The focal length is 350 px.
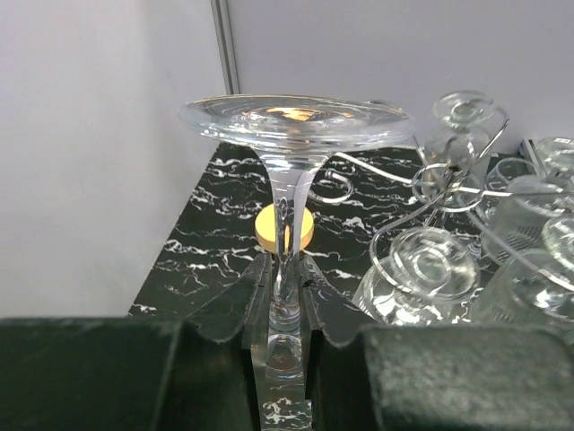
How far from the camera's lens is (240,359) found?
7.3 cm

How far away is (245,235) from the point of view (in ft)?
2.244

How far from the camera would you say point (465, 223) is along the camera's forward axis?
67.5 centimetres

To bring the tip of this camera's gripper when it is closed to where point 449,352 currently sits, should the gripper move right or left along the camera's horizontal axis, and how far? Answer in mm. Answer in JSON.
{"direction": "right", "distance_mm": 17}

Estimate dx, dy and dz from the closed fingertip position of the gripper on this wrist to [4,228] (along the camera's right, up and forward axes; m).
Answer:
(-0.282, 0.009, 0.198)

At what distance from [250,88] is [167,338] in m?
0.926

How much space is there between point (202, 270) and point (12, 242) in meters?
0.313

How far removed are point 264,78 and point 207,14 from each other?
19.4 centimetres

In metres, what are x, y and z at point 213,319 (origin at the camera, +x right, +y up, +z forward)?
(-0.017, -0.023, 0.081)

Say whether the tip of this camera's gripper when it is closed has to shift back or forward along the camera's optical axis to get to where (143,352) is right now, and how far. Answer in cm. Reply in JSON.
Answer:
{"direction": "back", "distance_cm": 11.6}

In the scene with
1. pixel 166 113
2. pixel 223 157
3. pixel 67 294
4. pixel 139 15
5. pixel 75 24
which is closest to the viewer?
pixel 75 24

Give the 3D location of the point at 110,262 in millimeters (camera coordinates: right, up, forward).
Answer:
(-267, -66, 523)

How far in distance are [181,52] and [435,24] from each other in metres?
0.514

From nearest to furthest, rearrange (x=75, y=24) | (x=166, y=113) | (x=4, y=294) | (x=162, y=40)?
(x=4, y=294) → (x=75, y=24) → (x=162, y=40) → (x=166, y=113)

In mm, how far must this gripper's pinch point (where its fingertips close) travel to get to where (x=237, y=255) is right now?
514

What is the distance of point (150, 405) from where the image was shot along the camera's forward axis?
3.5cm

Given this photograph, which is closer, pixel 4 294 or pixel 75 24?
pixel 4 294

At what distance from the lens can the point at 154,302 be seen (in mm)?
593

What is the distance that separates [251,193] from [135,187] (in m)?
0.263

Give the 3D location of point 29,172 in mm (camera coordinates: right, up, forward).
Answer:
(-274, 49, 366)

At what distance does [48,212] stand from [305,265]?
39.0 centimetres

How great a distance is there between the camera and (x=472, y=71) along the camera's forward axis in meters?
0.766

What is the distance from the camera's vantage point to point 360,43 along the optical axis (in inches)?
30.18

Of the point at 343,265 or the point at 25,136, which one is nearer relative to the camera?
the point at 25,136

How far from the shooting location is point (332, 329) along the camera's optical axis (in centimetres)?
7.4

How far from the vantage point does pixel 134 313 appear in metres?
0.580

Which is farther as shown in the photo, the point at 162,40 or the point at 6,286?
the point at 162,40
